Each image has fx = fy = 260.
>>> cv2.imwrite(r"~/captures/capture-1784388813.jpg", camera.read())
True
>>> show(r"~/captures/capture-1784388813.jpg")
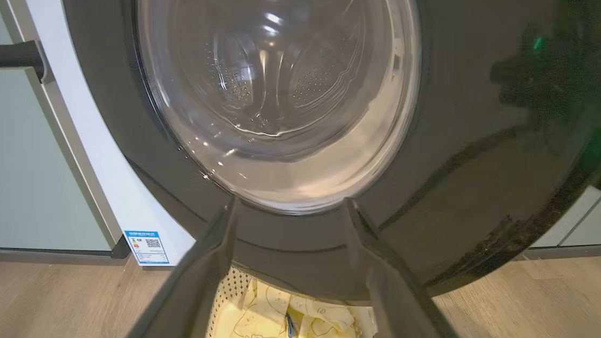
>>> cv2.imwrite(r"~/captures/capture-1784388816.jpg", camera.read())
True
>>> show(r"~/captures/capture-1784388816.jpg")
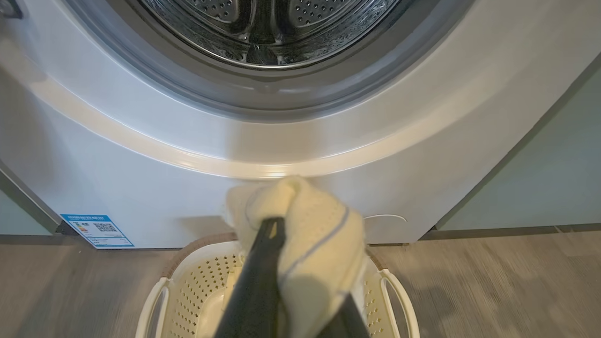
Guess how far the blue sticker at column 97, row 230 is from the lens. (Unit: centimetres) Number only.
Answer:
40.7
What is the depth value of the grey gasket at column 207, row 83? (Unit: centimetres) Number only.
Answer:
24.9
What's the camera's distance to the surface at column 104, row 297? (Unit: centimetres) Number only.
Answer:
43.2
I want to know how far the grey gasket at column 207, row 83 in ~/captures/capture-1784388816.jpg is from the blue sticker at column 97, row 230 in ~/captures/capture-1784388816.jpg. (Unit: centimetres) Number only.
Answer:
34.1
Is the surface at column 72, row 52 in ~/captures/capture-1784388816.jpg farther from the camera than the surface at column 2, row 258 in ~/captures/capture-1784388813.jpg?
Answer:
no
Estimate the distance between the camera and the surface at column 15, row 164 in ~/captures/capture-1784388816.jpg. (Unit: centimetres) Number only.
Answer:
28.7
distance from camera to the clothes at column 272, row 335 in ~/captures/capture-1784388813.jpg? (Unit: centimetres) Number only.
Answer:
43.0
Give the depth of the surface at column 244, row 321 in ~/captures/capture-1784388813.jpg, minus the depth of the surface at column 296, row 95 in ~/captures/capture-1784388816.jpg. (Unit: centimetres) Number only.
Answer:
20.2
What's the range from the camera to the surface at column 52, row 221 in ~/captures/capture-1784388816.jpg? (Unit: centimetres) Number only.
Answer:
39.5
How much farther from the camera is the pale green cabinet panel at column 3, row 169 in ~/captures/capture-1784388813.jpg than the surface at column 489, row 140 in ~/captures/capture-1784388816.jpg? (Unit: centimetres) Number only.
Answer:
10.9
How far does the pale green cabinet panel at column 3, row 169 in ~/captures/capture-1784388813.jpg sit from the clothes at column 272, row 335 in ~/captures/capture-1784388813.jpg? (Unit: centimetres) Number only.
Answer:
53.2
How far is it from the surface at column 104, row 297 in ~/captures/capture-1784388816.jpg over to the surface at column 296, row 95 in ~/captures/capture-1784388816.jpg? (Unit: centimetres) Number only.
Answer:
47.9
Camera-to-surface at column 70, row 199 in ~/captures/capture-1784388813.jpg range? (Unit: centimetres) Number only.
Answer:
45.3
